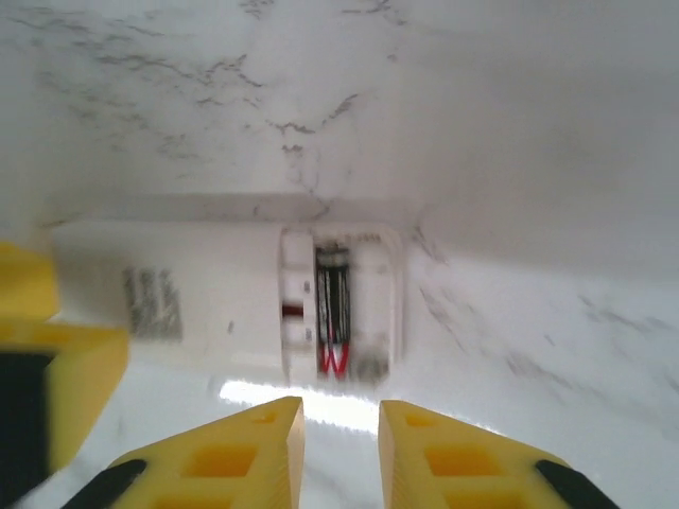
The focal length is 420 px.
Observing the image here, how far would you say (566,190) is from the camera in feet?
0.398

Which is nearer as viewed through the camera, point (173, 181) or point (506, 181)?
point (506, 181)

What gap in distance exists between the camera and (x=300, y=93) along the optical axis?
5.27 inches

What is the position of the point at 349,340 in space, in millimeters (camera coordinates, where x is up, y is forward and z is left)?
(-27, 135, -3)

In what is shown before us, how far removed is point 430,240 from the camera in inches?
5.24

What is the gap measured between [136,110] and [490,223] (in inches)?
5.04

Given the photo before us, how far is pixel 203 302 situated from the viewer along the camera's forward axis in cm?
13.6

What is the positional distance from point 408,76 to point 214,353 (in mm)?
108

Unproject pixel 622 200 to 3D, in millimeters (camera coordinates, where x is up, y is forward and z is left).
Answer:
(16, 118, -81)

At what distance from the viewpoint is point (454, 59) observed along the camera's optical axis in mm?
122

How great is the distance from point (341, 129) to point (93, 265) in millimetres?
97

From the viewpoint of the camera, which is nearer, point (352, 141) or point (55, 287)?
point (352, 141)

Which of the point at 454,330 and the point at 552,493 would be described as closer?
the point at 552,493

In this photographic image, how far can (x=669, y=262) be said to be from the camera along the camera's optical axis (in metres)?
0.118

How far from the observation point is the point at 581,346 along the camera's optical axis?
0.128 m

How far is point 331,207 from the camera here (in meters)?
0.138

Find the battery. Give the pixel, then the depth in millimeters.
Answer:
[332, 309], 130 millimeters

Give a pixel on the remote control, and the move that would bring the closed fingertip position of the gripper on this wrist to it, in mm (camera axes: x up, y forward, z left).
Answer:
(202, 302), offset (21, 43, 45)
